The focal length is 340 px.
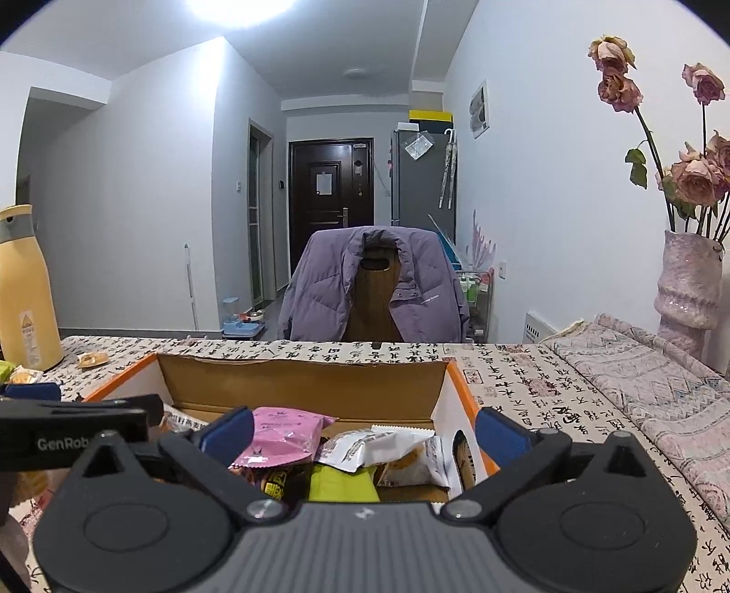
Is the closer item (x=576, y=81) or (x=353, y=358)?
(x=353, y=358)

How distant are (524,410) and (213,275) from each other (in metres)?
2.689

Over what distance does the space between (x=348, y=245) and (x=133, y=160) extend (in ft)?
8.623

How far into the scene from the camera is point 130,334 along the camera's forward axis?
2697 millimetres

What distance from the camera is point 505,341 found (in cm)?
167.8

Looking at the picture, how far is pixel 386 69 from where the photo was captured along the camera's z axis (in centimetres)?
293.5

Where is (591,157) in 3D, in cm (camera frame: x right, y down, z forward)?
(70.4, -54.1, 78.8)

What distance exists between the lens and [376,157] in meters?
4.219

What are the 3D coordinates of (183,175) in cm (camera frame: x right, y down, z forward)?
(-151.3, -127.4, 229.7)

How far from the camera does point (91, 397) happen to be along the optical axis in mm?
230

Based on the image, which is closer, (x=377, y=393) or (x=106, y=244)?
(x=377, y=393)

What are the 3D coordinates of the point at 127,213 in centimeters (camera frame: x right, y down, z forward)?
(-214.8, -104.8, 236.6)

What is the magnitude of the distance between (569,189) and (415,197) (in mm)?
1978

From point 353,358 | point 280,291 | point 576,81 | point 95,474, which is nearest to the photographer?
point 95,474

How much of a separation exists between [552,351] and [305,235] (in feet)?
14.589

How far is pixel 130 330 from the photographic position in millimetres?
2701

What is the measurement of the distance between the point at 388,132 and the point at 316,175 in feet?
3.831

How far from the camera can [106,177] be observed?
7.380 ft

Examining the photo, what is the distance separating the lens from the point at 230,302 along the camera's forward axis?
2.860 meters

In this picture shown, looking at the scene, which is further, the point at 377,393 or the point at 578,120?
the point at 578,120

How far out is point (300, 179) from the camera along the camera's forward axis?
4353 millimetres

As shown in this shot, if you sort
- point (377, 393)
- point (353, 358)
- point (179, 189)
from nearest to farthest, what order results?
point (377, 393) → point (353, 358) → point (179, 189)

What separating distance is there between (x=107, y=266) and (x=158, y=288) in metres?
0.680
